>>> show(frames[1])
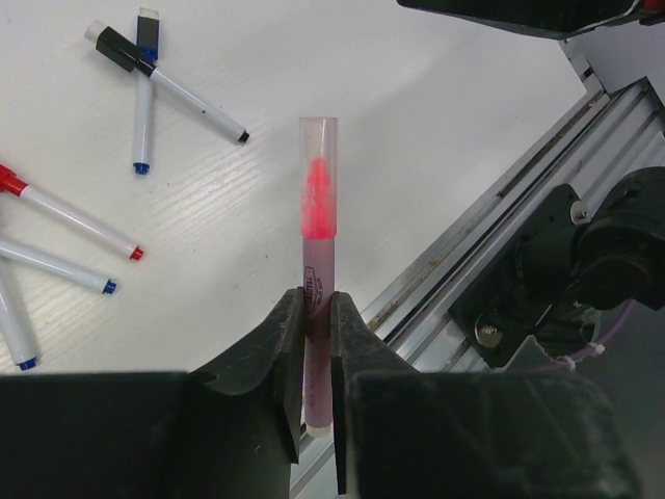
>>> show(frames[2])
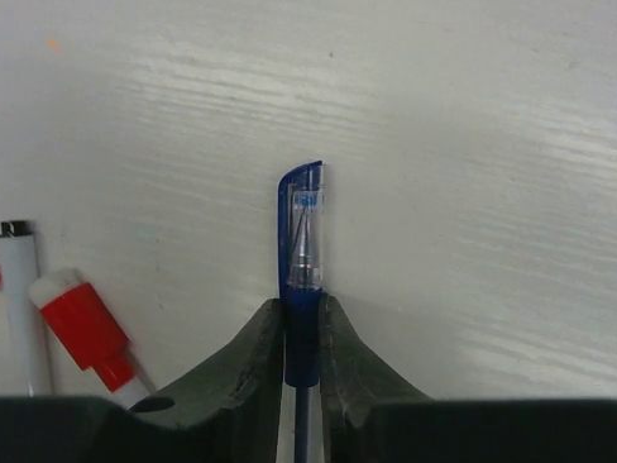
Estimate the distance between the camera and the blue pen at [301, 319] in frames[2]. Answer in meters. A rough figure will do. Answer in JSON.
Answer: {"result_m": 0.14}
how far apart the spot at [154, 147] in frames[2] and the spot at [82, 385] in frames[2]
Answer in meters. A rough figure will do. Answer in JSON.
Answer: {"result_m": 0.08}
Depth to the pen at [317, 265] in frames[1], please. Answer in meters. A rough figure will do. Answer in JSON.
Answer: {"result_m": 0.14}
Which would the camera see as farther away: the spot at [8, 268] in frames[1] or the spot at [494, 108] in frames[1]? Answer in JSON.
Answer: {"result": "spot at [494, 108] in frames[1]"}
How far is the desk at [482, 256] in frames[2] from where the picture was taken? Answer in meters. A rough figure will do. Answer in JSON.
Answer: {"result_m": 0.14}
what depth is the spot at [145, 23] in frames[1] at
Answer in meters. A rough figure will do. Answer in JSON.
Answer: {"result_m": 0.26}
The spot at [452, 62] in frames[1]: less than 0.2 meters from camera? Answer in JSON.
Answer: {"result": false}
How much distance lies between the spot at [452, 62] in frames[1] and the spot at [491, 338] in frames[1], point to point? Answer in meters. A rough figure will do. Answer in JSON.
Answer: {"result_m": 0.25}
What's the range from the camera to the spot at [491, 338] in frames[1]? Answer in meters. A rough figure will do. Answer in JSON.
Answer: {"result_m": 0.34}
